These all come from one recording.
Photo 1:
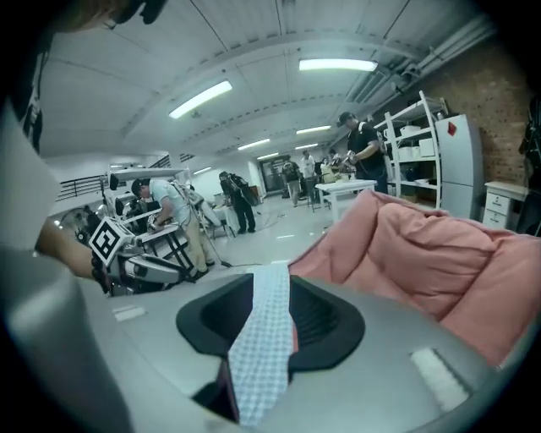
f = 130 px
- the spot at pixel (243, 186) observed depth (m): 2.5
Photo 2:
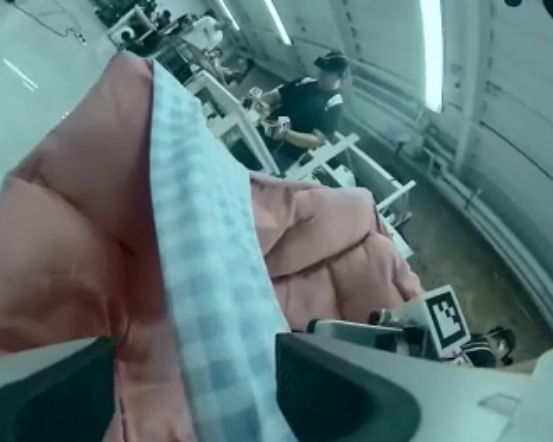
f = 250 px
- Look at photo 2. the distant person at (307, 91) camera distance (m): 1.8
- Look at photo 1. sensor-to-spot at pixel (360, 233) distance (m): 0.4
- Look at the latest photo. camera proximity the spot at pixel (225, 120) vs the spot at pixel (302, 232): spot at pixel (302, 232)
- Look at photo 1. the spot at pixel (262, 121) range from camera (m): 3.2
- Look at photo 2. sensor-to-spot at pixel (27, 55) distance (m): 0.8
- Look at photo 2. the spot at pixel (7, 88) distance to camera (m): 0.6
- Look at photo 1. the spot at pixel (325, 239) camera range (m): 0.5
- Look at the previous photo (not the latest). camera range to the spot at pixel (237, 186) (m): 2.5
